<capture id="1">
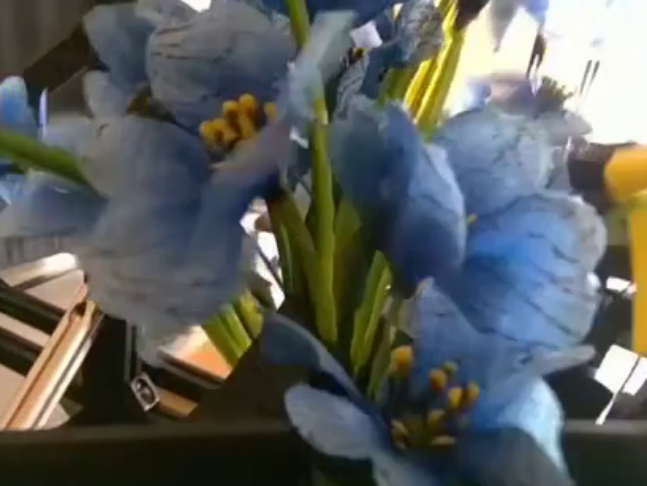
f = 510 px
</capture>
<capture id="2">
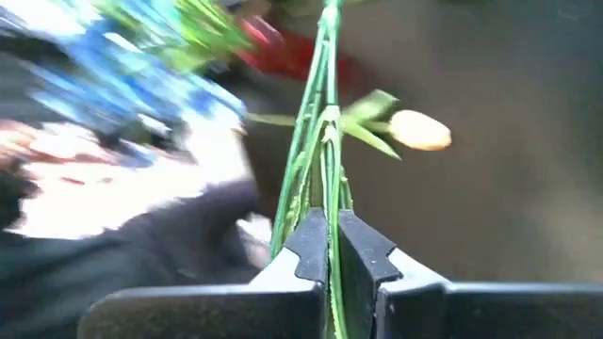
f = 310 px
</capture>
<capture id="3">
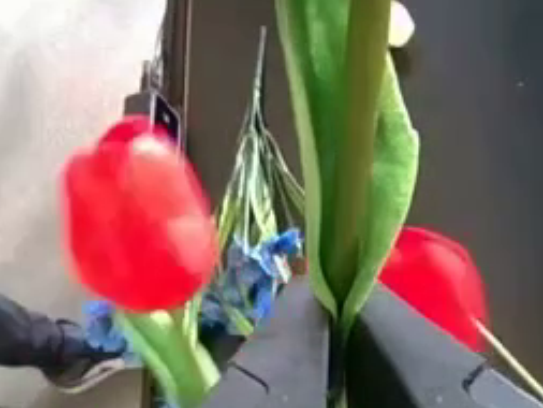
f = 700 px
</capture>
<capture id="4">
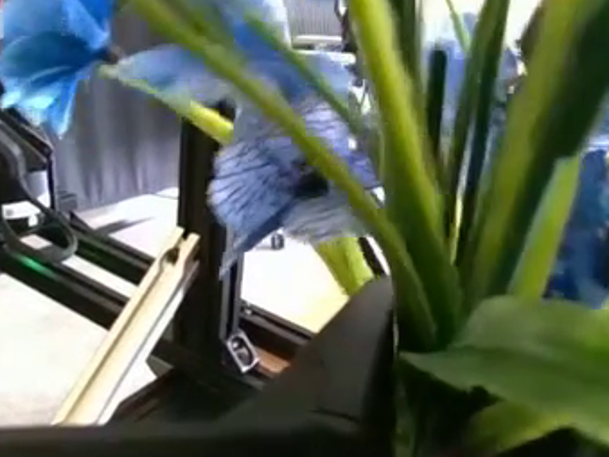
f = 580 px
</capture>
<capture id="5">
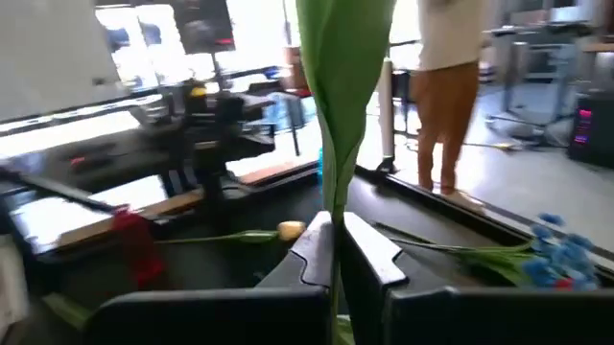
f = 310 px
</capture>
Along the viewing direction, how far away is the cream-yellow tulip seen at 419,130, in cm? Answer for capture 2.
34.0
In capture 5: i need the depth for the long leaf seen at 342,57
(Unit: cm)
9.0
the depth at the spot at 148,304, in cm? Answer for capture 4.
37.1
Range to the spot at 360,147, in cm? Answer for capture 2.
39.0
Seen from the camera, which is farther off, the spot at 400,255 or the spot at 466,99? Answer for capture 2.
spot at 466,99
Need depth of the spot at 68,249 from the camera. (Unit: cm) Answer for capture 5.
65.8
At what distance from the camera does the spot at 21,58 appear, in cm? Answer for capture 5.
235.3
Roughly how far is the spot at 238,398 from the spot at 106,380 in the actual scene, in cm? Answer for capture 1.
35.9
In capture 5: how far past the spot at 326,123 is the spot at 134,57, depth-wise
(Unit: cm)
256.5
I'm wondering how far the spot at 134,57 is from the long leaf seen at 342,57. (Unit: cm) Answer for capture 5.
314.9
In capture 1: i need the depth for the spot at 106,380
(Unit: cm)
37.8
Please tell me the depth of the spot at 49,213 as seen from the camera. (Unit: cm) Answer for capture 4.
53.4
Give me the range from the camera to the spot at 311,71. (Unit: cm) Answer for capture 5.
9.3
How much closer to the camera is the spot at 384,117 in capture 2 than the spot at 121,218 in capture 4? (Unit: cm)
211.0
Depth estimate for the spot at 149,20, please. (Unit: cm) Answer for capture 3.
188.6
